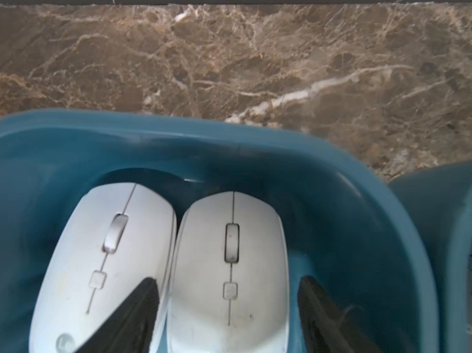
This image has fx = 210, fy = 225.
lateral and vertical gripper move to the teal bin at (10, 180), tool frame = left 84 millimeters, then up 48 millimeters
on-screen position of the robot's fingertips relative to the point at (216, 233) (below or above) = below
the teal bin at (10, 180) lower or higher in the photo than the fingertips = higher
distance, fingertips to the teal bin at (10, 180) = 97 millimeters
